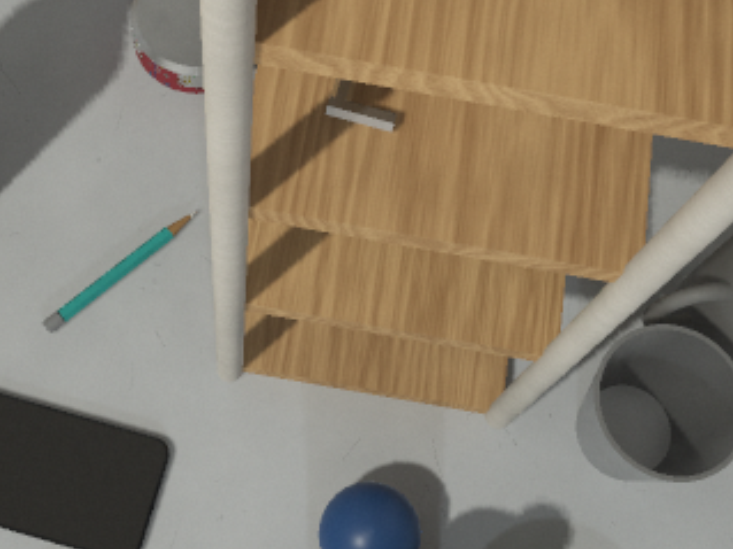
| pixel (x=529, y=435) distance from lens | 74.7 cm |
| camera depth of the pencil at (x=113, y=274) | 74.1 cm |
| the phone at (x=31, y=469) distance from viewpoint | 70.2 cm |
